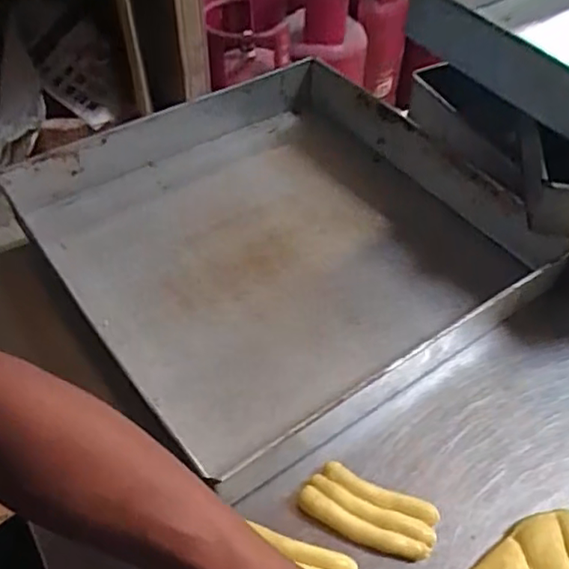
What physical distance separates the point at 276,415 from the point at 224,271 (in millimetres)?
168

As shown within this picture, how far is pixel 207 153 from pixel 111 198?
126mm

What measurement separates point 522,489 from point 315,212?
1.170 feet

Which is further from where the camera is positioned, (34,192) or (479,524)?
(34,192)

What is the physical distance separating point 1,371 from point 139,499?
107 mm

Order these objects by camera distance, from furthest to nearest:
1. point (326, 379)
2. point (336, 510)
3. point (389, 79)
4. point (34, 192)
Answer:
point (389, 79) > point (34, 192) > point (326, 379) > point (336, 510)

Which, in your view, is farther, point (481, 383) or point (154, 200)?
point (154, 200)

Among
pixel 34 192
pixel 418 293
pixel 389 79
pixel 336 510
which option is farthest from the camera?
pixel 389 79

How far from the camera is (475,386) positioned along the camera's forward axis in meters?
0.521

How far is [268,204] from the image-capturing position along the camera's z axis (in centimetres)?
67.7

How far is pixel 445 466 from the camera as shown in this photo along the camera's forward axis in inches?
18.47

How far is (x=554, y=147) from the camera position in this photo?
542 mm

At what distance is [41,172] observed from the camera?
642 millimetres

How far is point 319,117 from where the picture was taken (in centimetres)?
77.8

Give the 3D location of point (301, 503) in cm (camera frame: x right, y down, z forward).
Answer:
(1.3, 16.6, 44.2)

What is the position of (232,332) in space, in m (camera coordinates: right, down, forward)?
(-0.048, 0.045, 0.551)

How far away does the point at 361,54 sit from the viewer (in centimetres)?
195.3

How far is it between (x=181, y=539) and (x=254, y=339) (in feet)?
0.849

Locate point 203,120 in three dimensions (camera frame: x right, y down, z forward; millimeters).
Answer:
(-96, -192, 726)

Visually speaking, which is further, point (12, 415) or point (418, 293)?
point (418, 293)

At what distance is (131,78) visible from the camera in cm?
160.3

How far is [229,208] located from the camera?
671mm

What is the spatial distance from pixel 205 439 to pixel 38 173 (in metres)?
0.346
